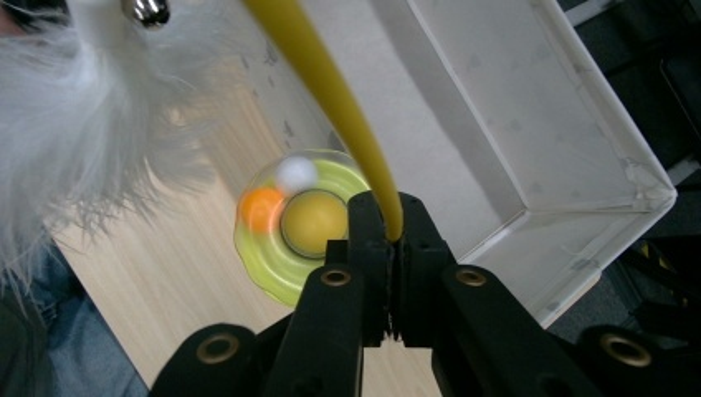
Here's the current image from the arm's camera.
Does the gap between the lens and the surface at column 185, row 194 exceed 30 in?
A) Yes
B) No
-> B
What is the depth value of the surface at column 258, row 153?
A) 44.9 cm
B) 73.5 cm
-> A
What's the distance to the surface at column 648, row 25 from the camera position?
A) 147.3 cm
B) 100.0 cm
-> A
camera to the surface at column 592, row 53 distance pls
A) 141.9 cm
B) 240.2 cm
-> A
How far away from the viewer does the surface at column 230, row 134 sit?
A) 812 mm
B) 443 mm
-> B
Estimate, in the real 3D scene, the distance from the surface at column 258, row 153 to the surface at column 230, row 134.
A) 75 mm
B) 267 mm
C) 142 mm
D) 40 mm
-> D
